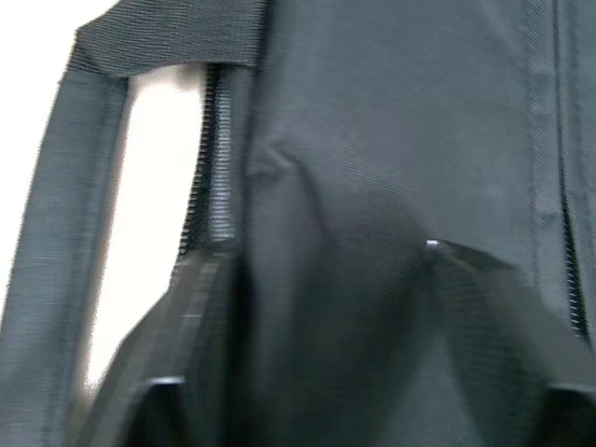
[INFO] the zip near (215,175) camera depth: 3.6 inches
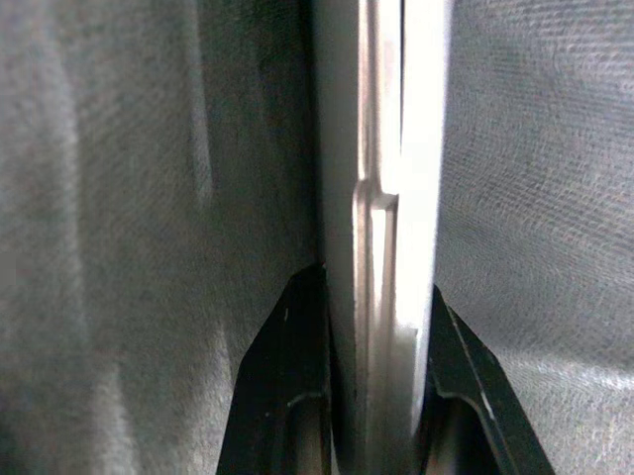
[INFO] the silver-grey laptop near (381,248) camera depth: 2.2 inches
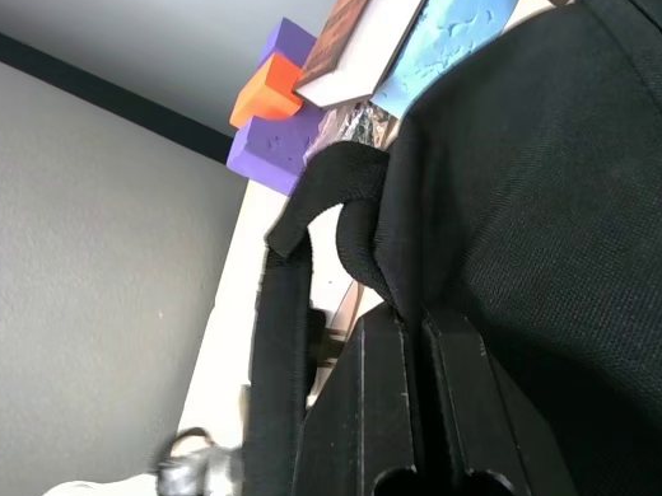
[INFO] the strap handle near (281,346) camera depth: 4.6 inches
